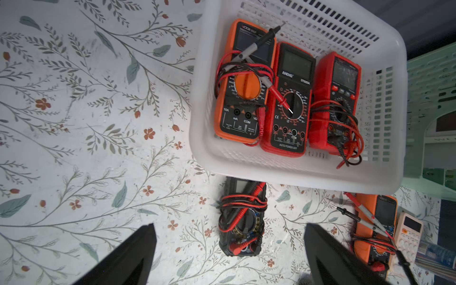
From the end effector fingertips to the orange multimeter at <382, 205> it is forty-two centimetres.
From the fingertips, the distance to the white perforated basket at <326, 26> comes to thirty-four centimetres.
